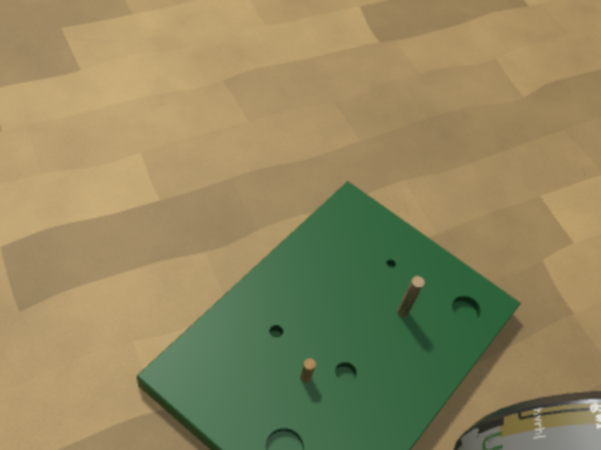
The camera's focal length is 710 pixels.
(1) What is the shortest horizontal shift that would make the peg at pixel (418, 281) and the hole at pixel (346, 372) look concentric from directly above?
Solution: approximately 3.5 centimetres
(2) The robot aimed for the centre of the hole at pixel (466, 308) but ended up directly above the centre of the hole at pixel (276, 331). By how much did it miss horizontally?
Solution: approximately 7.6 centimetres
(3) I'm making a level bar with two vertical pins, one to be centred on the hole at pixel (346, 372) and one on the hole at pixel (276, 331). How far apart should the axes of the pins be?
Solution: approximately 3.0 centimetres
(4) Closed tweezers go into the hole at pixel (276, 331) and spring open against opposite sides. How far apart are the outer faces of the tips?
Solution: approximately 0.5 centimetres
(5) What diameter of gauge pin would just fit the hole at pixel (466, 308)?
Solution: approximately 1.2 centimetres
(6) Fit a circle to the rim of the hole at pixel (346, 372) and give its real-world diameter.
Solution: approximately 0.8 centimetres
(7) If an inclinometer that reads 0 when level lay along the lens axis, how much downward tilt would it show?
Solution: approximately 54 degrees
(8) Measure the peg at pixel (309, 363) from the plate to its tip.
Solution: approximately 1.2 centimetres
